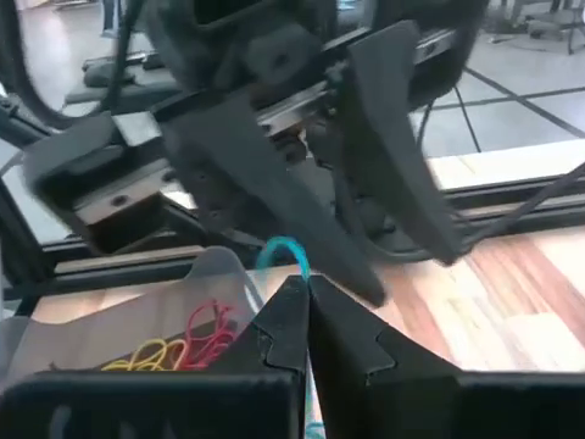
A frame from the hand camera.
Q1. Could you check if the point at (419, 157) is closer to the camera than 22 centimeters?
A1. Yes

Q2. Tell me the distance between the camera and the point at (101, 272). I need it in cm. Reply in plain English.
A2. I'd estimate 41.2 centimeters.

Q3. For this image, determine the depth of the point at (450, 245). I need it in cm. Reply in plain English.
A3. Roughly 12.2 centimeters from the viewpoint.

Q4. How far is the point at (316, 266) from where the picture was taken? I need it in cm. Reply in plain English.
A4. Approximately 12.6 centimeters.

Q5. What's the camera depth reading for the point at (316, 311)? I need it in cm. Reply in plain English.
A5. Around 8.7 centimeters.

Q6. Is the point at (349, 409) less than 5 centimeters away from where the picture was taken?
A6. No

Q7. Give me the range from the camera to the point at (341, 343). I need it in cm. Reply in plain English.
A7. It's about 7.1 centimeters away.

